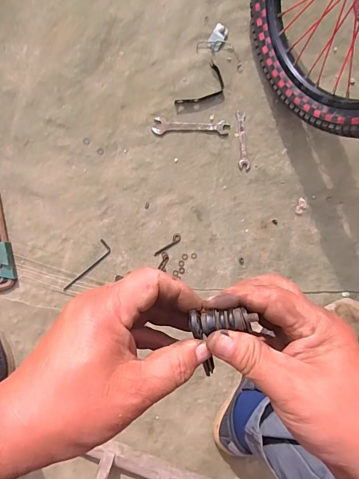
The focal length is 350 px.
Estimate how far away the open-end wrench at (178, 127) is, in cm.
69.3
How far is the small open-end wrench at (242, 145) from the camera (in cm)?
70.7
